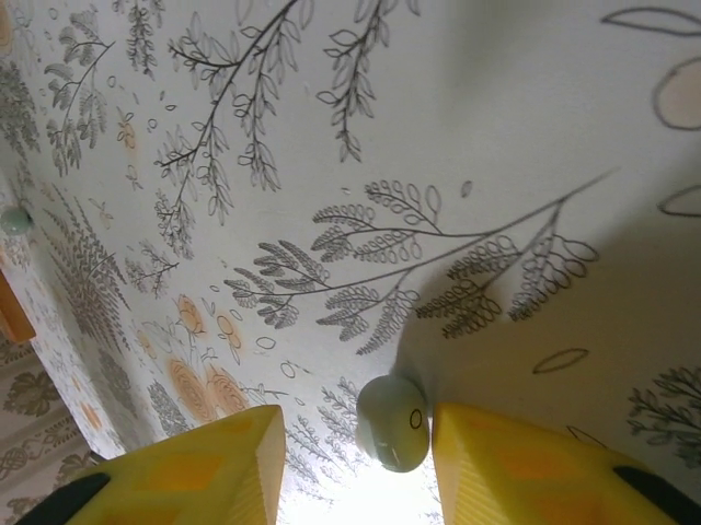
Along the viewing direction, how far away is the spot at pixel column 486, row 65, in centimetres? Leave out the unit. 6.1
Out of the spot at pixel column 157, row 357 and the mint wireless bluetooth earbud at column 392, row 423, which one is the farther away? spot at pixel column 157, row 357
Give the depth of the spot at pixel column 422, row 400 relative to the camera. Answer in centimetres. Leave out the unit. 9.5
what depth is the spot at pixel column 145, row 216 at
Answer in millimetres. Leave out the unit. 161
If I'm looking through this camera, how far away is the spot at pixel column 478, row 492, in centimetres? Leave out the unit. 6.4
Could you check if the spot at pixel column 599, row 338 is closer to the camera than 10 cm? Yes
